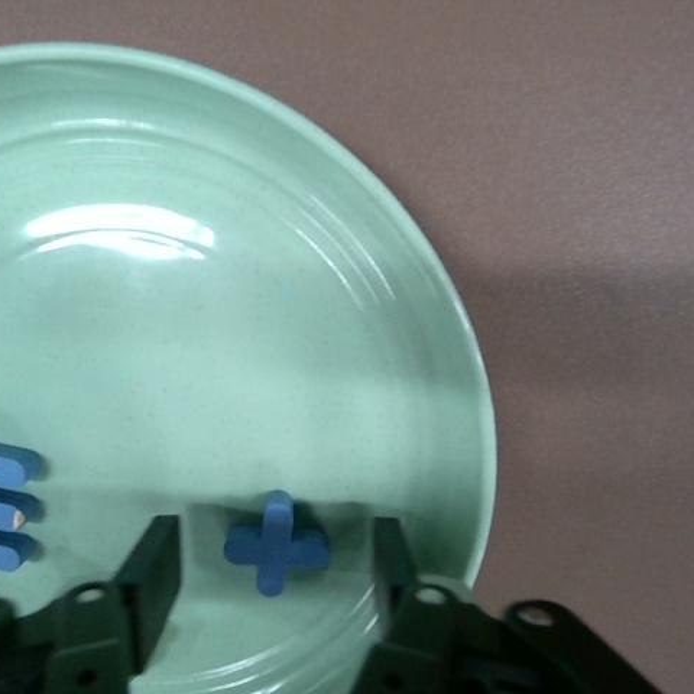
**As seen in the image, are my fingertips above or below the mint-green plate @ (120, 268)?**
below

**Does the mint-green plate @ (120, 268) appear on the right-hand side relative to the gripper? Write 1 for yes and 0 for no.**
0

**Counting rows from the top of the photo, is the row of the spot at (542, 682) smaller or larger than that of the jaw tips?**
larger

